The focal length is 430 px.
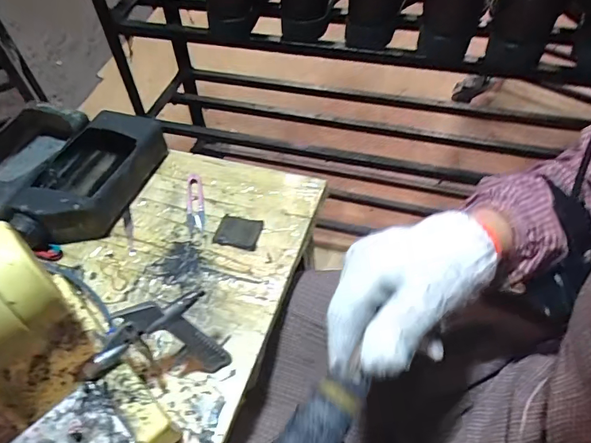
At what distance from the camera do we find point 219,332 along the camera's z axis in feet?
1.510

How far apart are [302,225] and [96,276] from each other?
0.266m

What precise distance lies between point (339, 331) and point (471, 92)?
1382 millimetres

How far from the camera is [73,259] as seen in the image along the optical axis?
52.6cm

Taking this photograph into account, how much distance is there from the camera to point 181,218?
569 mm

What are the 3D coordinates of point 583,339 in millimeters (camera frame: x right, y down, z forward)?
(166, 68, 258)

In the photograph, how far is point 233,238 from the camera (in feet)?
1.737

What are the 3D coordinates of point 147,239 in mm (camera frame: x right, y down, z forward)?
(-193, 24, 543)

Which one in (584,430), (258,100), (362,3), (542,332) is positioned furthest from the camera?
(258,100)

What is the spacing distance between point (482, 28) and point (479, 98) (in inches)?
31.93

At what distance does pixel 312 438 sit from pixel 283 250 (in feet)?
1.006

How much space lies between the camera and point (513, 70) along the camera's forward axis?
632mm

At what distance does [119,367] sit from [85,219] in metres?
0.213

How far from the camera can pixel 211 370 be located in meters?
0.433

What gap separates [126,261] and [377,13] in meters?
0.521

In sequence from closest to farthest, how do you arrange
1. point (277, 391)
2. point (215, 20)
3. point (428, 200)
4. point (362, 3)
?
point (277, 391)
point (362, 3)
point (215, 20)
point (428, 200)

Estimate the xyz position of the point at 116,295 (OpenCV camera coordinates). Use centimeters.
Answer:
(-21.3, 8.8, 49.4)

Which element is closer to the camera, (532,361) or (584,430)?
(584,430)

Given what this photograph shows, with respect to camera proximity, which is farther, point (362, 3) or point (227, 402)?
point (362, 3)

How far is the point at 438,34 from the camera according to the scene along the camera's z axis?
63.0 centimetres

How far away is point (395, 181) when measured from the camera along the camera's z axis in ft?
3.832

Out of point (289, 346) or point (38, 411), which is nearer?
point (38, 411)

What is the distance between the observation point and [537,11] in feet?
1.931
